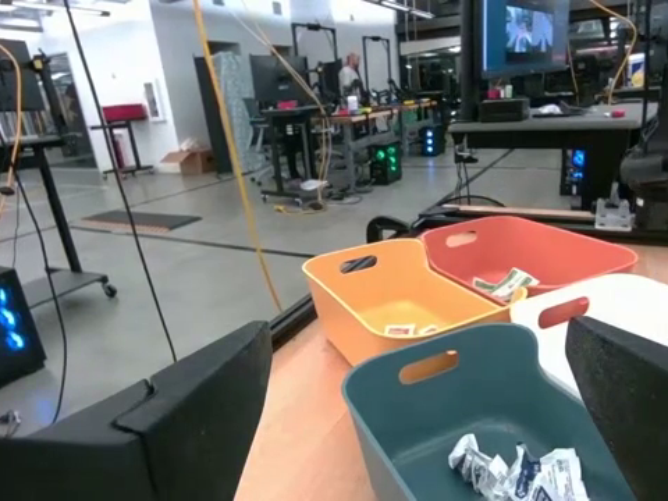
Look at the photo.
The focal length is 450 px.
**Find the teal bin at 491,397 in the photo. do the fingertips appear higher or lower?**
higher

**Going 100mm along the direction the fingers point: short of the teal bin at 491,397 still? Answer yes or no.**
yes

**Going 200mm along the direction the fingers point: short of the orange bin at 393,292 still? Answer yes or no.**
yes

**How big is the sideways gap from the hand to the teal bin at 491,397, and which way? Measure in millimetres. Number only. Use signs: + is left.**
-78

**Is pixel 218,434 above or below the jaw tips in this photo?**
below

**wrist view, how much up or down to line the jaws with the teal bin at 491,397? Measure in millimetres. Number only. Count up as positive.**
-160

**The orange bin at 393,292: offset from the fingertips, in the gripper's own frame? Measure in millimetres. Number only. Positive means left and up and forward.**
[-11, -167, 387]

